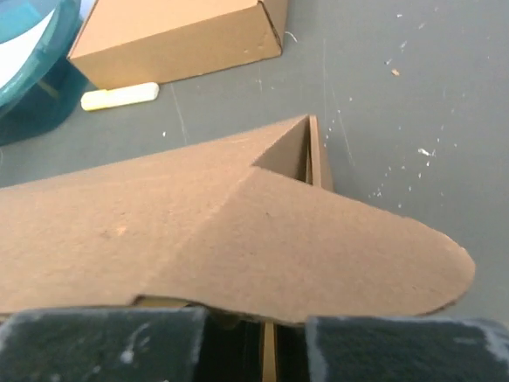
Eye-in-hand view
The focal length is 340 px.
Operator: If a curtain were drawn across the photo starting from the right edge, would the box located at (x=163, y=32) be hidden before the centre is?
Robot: no
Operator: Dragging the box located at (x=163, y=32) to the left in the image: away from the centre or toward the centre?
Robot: away from the centre
